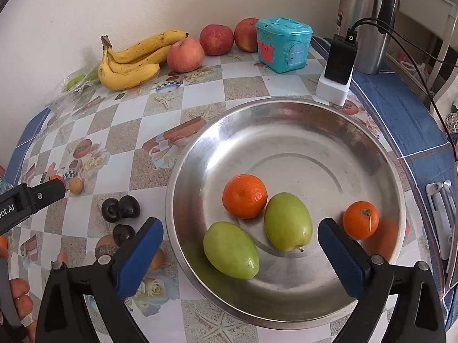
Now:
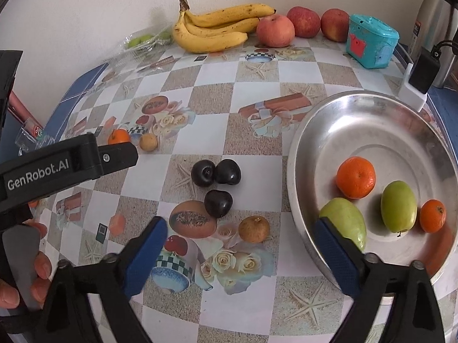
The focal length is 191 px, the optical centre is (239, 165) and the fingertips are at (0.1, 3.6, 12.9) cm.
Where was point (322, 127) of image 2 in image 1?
[210, 149]
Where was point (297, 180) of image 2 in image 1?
[178, 210]
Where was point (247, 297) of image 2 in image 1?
[160, 318]
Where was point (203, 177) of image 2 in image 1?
[109, 214]
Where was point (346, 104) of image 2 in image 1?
[240, 118]
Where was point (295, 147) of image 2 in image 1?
[174, 177]
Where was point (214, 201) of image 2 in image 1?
[119, 234]
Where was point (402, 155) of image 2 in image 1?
[316, 158]
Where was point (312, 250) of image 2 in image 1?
[192, 278]
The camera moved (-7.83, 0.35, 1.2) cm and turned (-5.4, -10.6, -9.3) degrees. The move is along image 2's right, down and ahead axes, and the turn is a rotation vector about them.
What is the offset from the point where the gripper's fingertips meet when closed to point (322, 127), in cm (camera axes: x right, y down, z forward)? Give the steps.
In image 1: (210, 149)
Lens distortion: too large to triangulate
Depth ≈ 19.1 cm
Right of the camera ≈ 9.1 cm
Down from the camera ≈ -4.1 cm
Offset = (right, down, depth) - fingertips = (9.1, -4.1, 19.1) - (0.1, 3.6, 12.9) = (9.0, -7.7, 6.2) cm
Between the fingers? no
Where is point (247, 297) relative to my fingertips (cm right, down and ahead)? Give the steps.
In image 1: (160, 318)
Lens distortion: too large to triangulate
Depth ≈ 14.2 cm
Right of the camera ≈ 0.7 cm
Down from the camera ≈ 11.9 cm
Offset = (right, down, depth) - fingertips = (0.7, 11.9, 14.2) - (0.1, 3.6, 12.9) = (0.6, 8.3, 1.3) cm
Between the fingers? no
